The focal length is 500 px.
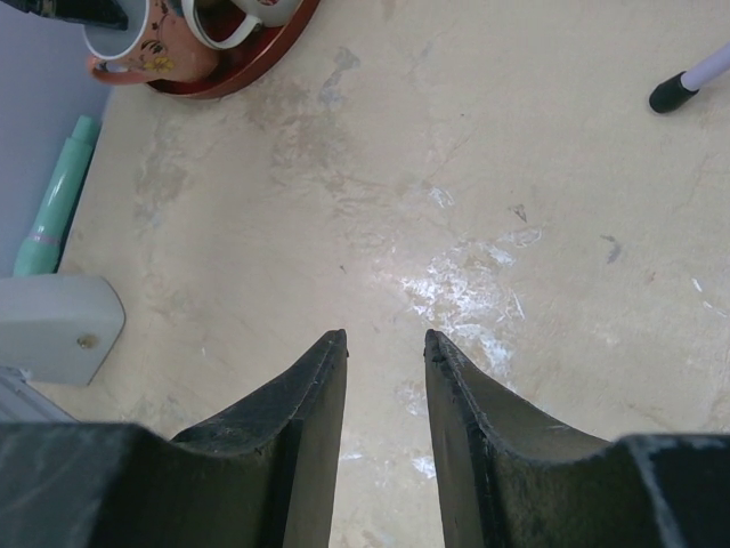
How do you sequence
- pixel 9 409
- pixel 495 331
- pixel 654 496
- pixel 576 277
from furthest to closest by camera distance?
pixel 9 409 > pixel 495 331 > pixel 576 277 > pixel 654 496

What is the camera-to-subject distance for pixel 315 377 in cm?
10.1

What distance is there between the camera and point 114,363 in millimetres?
573

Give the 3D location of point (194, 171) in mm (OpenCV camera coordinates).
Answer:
(-187, -112, 554)

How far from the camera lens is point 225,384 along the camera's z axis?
486mm

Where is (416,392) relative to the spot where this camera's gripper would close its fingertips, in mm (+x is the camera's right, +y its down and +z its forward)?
(37, 65, 241)

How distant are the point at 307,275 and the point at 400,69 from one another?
203 millimetres

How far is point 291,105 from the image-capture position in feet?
1.633

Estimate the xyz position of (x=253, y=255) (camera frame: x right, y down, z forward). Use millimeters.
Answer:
(-109, -18, 493)

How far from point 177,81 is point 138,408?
1.174 ft

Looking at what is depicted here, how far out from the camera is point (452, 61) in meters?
0.417

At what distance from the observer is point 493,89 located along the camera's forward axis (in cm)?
39.4

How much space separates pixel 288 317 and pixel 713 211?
0.343 m

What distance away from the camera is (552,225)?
0.356m

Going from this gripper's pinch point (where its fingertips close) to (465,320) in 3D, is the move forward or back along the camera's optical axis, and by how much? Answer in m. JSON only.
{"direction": "forward", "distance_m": 0.230}

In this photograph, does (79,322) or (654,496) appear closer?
(654,496)

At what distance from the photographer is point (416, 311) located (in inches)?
15.72

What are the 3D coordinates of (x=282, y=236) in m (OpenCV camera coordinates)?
(-0.079, -0.035, 0.479)

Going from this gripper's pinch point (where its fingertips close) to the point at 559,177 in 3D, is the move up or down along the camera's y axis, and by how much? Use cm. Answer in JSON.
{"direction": "up", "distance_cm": 9.9}

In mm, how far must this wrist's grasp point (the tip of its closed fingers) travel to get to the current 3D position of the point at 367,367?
270

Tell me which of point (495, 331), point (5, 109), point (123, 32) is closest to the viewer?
point (495, 331)

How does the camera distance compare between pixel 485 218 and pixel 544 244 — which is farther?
pixel 485 218

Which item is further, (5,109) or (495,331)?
(5,109)

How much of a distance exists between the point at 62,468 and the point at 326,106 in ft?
1.559

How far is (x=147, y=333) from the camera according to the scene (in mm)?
553

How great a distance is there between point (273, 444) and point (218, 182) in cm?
50.1

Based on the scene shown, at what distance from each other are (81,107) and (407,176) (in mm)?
509
